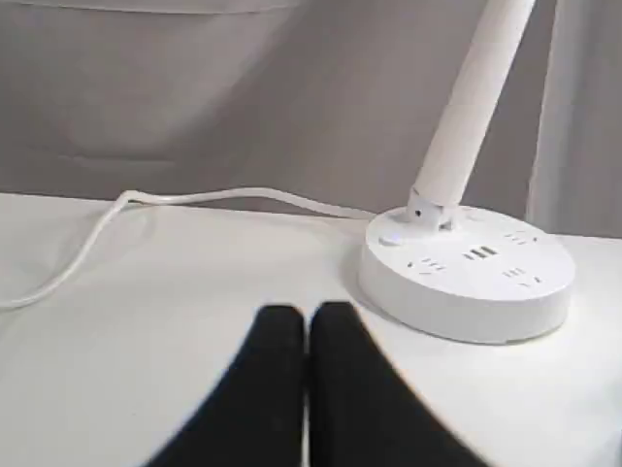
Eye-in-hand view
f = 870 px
what is distance between the spot at pixel <123, 261> and the spot at pixel <278, 394>
(Unit: millimeters) Just the number.

538

Is the spot at pixel <544, 304> set back farther from the camera than the spot at pixel <365, 9>?

no

depth from camera for the spot at pixel <123, 261>
(Unit: millimeters) Just the number.

613

What's the camera's distance to the spot at pixel <102, 121> (millimeters)? Just the number.

1481

